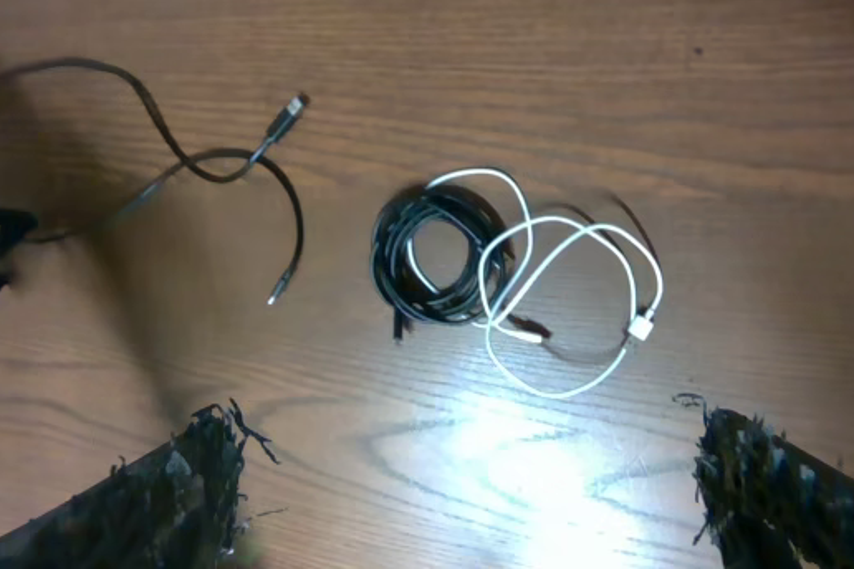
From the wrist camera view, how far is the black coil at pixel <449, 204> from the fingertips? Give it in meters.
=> Looks like 0.321 m.
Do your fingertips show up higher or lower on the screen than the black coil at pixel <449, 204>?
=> The fingertips are lower in the camera image.
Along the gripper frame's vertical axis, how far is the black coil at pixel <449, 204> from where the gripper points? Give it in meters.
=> It's 0.053 m down.
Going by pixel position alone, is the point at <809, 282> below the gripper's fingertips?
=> No.
